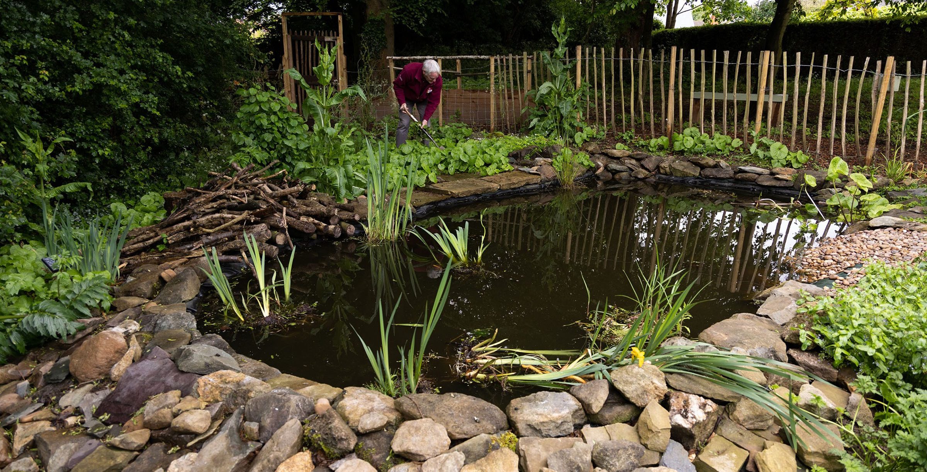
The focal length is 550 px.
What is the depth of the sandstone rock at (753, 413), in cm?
240.8
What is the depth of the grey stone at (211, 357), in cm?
275.8
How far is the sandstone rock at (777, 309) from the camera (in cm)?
354.1
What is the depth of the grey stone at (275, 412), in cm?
238.5
